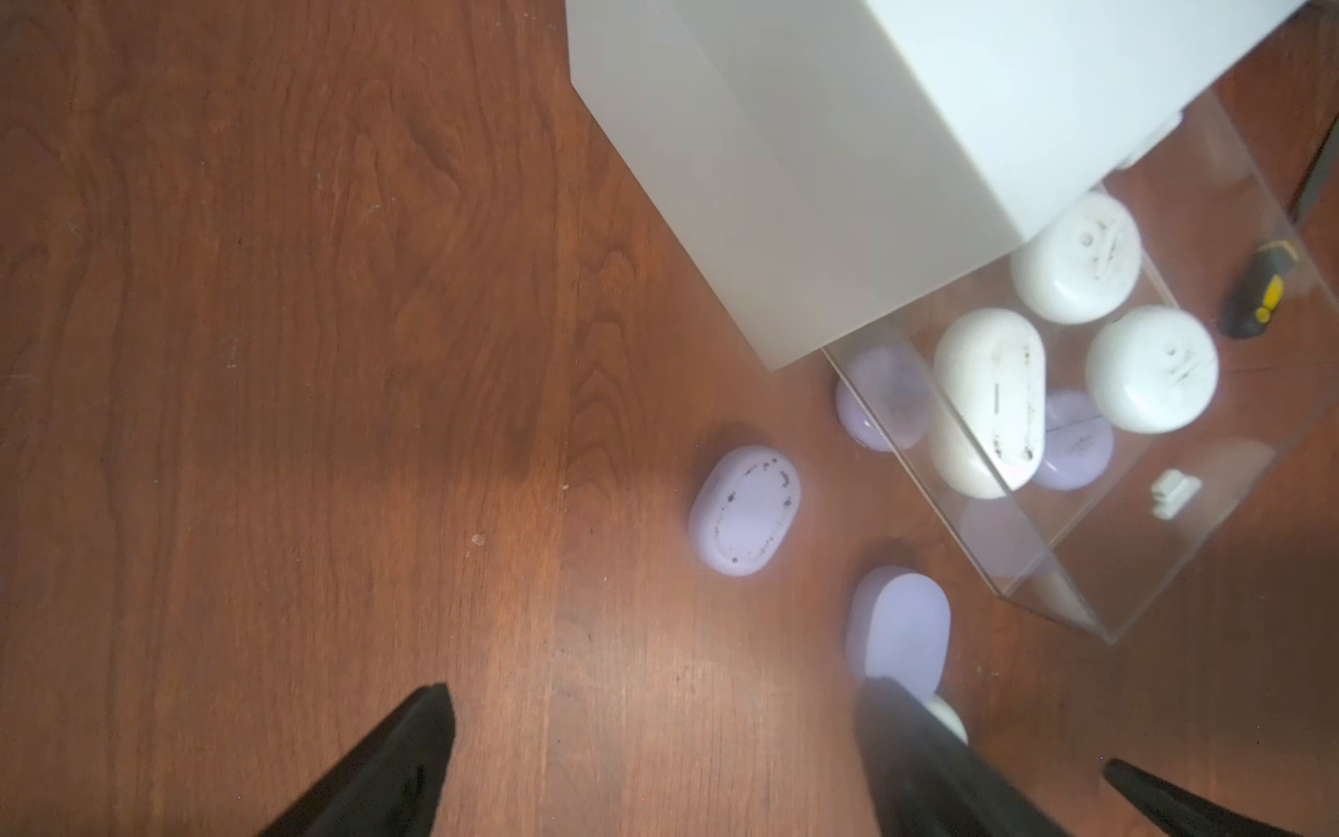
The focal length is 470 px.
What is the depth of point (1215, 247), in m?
0.270
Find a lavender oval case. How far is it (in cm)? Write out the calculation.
Pixel: (746, 507)
Opposite edges: (711, 567), (778, 452)
Span in pixels = sqrt((778 - 711)^2 + (567 - 452)^2) = 133 px
True span: about 5.6 cm
Depth = focal length * true span / span in pixels = 470 * 5.6 / 133 = 19.8 cm
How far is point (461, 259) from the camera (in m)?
0.220
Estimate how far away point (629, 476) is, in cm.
22.8
